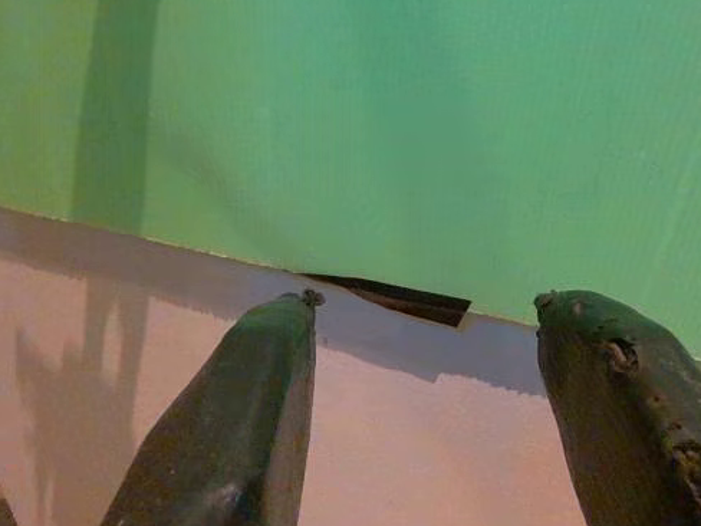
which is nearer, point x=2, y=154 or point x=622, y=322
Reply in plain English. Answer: In the depth comparison of point x=2, y=154 and point x=622, y=322, the closer one is point x=622, y=322.
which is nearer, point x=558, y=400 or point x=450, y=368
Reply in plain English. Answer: In the depth comparison of point x=558, y=400 and point x=450, y=368, the closer one is point x=558, y=400.
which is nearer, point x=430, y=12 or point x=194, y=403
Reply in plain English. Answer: In the depth comparison of point x=430, y=12 and point x=194, y=403, the closer one is point x=194, y=403.
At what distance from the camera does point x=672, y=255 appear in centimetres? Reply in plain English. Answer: The camera depth at point x=672, y=255 is 19.5 centimetres.
